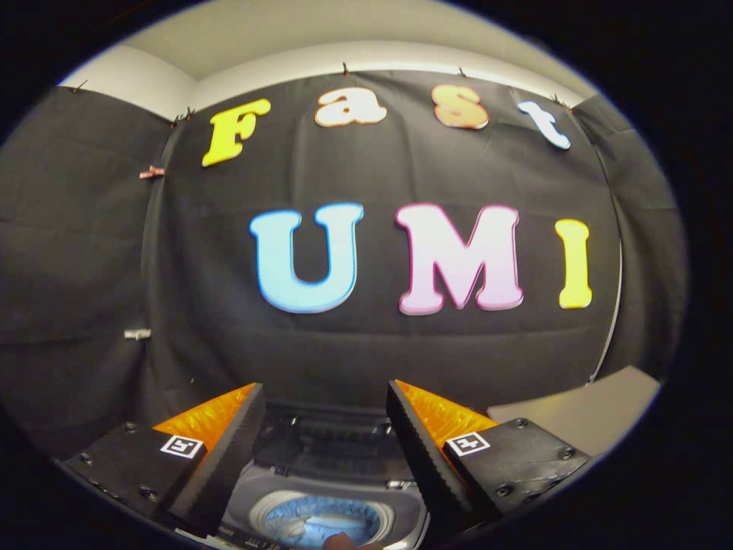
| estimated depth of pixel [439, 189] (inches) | 25 |
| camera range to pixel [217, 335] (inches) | 26 |
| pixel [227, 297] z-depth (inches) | 26 |
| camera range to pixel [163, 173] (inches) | 28 |
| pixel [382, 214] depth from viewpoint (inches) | 25 |
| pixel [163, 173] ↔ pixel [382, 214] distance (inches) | 37 |
